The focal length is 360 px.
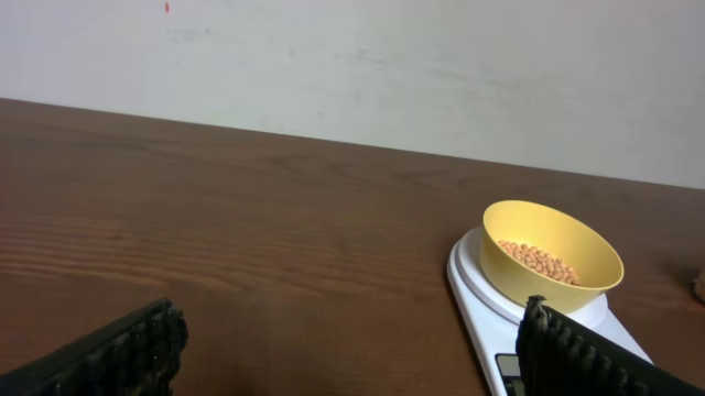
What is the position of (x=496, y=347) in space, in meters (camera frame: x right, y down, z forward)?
(0.110, 0.116, 0.278)

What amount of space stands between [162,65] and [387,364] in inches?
20.34

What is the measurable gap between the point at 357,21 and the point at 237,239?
359 millimetres

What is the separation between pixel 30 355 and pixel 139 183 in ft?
0.728

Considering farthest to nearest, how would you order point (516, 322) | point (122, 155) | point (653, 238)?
point (653, 238), point (122, 155), point (516, 322)

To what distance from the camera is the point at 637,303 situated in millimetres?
395

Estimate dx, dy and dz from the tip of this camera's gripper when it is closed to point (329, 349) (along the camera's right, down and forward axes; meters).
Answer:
(-0.019, 0.082, 0.179)

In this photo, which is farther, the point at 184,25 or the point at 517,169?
the point at 517,169

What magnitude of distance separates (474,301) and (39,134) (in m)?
0.564

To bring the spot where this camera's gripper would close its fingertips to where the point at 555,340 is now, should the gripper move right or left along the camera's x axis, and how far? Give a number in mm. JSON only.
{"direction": "right", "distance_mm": 46}

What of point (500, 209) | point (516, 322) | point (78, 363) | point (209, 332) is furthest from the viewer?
point (500, 209)

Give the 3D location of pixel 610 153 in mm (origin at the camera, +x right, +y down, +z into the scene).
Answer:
(490, -87, 681)

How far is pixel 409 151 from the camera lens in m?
0.642

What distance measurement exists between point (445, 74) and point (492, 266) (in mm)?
371

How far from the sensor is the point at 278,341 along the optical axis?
0.272 metres

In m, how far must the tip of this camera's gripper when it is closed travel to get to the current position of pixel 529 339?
0.046

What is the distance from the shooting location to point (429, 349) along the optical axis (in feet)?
0.957

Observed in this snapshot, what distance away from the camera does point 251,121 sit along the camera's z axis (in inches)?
23.06

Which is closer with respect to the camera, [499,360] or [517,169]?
[499,360]

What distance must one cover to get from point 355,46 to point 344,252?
1.077ft

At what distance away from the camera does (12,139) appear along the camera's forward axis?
1.447ft

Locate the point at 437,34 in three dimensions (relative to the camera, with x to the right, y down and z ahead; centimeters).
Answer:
(12.4, -24.8, 53.7)

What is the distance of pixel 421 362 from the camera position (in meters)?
0.279

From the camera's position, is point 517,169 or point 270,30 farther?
point 517,169

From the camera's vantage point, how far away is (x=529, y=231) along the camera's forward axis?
1.196 feet

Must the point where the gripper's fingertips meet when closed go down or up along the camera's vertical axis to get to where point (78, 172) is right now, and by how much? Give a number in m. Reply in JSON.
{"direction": "up", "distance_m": 0.064}

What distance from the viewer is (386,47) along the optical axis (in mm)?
542
